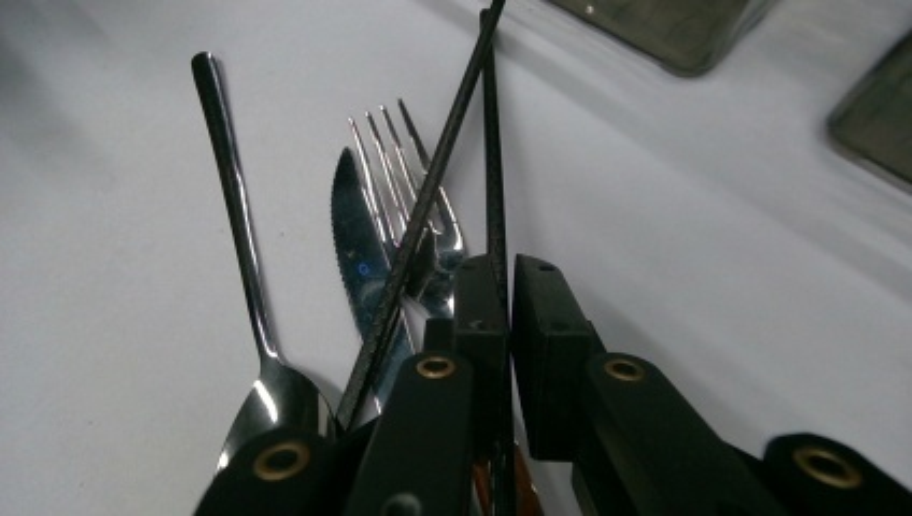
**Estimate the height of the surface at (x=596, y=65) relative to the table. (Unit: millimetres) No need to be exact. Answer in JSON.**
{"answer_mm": 0}

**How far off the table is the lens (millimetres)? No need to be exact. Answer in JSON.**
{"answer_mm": 131}

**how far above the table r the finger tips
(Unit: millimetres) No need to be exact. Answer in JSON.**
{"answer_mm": 25}

